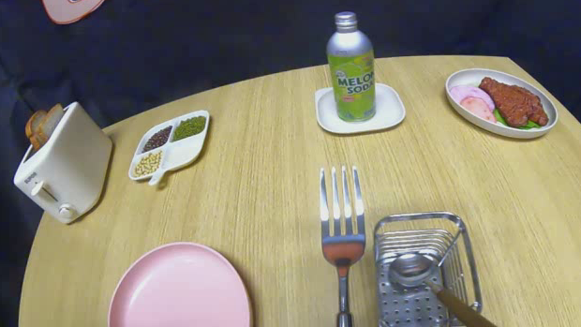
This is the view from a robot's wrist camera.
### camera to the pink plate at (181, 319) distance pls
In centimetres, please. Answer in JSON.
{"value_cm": 29.6}

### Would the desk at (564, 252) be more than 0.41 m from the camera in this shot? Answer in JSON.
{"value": false}

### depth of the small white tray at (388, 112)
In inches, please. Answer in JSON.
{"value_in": 18.4}

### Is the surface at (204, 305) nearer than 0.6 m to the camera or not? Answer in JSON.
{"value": true}

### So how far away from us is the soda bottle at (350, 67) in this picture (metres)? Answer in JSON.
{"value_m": 0.386}

